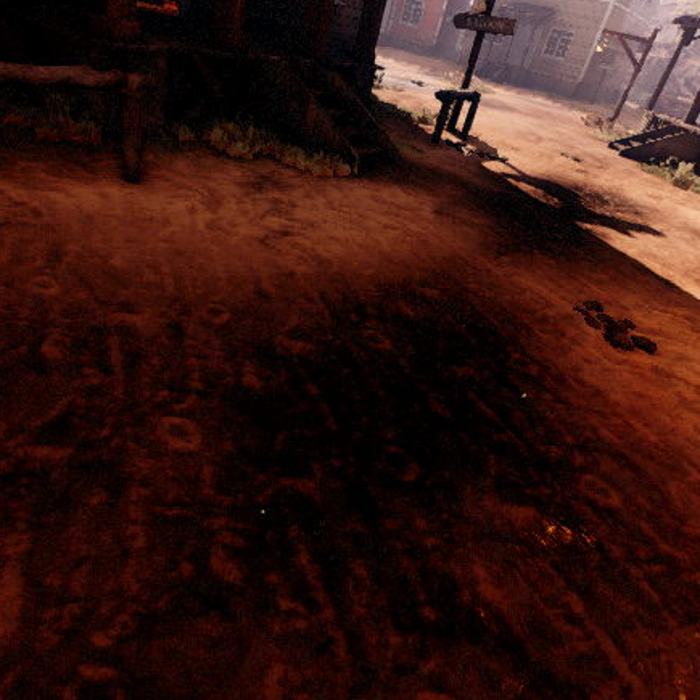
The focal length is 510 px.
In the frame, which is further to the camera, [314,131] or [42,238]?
[314,131]

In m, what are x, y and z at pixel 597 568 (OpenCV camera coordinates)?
(1.00, 0.87, 2.27)

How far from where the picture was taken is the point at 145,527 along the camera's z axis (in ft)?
6.19

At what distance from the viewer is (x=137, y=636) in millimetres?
1625

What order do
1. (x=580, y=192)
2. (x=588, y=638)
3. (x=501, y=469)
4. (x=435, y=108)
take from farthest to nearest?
(x=435, y=108) → (x=580, y=192) → (x=501, y=469) → (x=588, y=638)

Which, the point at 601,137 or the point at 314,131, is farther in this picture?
the point at 601,137

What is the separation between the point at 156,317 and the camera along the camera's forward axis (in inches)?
114

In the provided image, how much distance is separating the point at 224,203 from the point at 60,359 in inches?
95.4

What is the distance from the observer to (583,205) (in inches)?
299

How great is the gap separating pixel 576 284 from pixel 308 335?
2955mm

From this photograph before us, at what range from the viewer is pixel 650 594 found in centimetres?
222

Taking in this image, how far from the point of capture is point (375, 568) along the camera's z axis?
2.01m

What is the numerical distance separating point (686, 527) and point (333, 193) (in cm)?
410

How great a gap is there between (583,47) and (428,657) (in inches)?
1317

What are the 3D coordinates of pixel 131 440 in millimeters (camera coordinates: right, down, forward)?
(-918, 362, 2168)

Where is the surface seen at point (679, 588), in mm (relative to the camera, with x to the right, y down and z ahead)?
(1330, 942, 2294)

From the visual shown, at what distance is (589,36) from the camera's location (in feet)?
88.0

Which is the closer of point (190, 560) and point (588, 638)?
point (190, 560)

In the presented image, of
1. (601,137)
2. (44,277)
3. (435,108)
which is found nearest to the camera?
(44,277)

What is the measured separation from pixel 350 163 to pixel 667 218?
5248mm

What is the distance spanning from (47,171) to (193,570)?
3.90 meters

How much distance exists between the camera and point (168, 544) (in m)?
1.87

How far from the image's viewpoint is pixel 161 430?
226 centimetres
